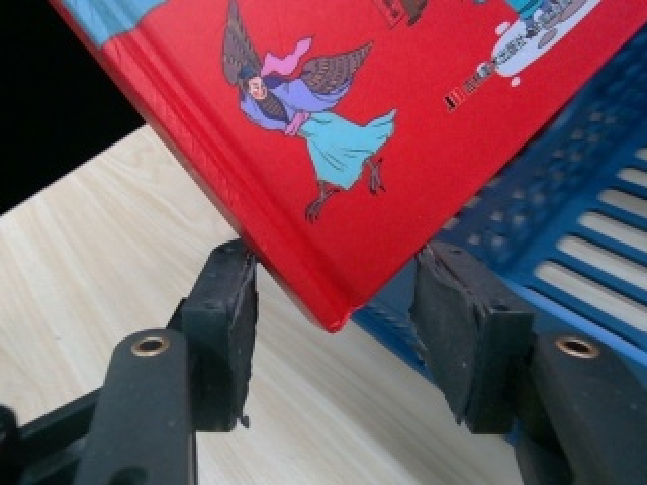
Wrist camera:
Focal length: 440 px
**Question:** Looking at this photo, what's the depth of point (174, 186)?
**Answer:** Depth: 36.6cm.

**Question:** Of point (425, 463) and point (354, 37), which is a longer way from the camera?
**Answer:** Point (425, 463) is the more distant one.

**Question:** Estimate depth: point (399, 380).
**Answer:** 22.6cm or so.

**Question:** Depth check: is point (498, 205) in front of point (69, 455) from the camera's point of view?
**Answer:** No.

